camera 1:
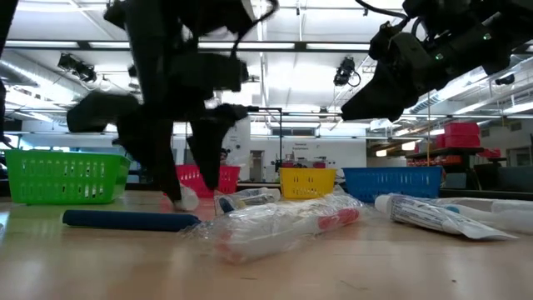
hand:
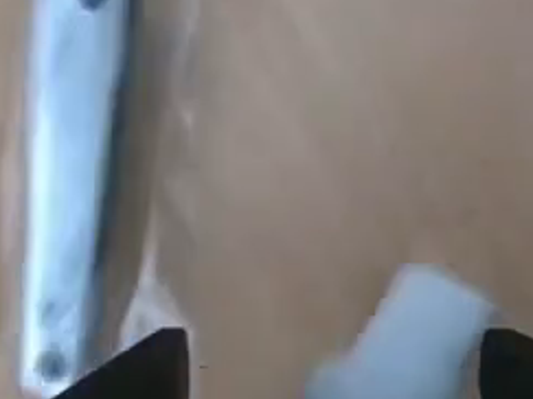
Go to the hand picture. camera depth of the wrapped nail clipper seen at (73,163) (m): 0.122
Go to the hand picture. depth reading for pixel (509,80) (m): 0.116
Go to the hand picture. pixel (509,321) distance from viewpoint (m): 0.119
